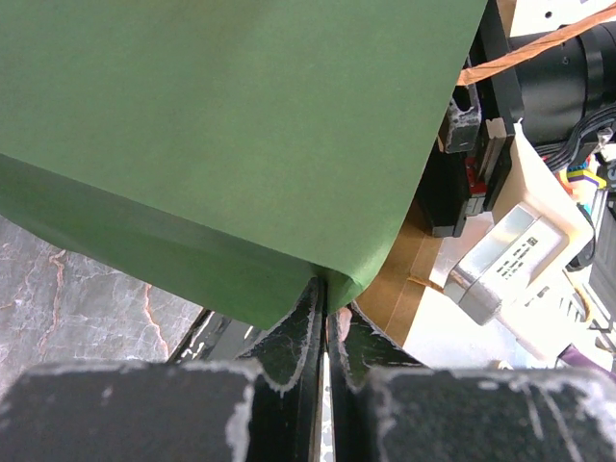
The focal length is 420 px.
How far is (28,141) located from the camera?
0.145 meters

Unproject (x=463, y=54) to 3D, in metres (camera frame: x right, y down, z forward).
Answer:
(0.053, -0.061, 0.139)

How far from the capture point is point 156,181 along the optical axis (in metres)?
0.134

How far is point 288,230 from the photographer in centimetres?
12.1

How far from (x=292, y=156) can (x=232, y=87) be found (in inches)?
1.40

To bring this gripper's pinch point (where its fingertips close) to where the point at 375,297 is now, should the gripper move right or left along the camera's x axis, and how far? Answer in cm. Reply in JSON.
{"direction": "right", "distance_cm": 2.9}

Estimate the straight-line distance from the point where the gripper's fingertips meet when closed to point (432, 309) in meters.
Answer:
0.405

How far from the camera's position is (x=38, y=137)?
146 millimetres

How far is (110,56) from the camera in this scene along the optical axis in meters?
0.154

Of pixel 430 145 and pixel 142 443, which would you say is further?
pixel 430 145

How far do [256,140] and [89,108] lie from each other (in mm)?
62

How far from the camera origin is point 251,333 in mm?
378

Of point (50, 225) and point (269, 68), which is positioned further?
point (50, 225)

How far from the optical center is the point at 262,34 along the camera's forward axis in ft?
0.493

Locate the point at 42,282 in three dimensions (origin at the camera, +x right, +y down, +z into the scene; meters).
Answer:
(-0.183, 0.036, 0.297)

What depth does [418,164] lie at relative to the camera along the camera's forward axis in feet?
0.406

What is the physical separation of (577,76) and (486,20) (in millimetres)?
46

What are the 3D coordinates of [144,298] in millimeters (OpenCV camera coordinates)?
(-127, 53, 332)

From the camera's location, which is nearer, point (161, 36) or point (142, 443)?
point (142, 443)

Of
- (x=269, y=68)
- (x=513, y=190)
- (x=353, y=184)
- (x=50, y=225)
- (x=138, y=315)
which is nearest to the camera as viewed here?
(x=353, y=184)

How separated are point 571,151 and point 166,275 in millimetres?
194

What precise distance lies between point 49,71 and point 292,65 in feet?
0.291

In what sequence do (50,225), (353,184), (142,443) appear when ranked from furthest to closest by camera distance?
(50,225) → (353,184) → (142,443)

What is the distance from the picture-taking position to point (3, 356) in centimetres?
28.1

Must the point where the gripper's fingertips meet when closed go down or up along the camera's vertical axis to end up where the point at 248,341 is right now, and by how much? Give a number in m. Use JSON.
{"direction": "down", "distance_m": 0.080}

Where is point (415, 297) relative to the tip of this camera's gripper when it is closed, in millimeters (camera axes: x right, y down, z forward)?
(50, 16, 68)

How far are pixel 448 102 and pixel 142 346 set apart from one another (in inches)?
11.51
